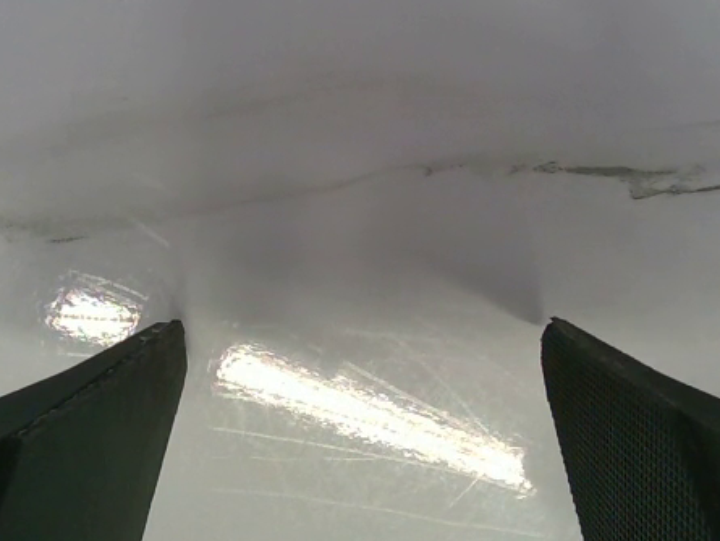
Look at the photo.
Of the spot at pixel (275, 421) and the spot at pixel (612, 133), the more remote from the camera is the spot at pixel (275, 421).
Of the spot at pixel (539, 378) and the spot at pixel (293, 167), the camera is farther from the spot at pixel (539, 378).
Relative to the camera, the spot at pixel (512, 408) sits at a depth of 16.5 cm.
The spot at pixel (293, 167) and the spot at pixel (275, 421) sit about 6.6 cm from each other.
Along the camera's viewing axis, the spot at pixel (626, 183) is 14.5 cm out.
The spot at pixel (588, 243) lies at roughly 15.0 cm from the camera.
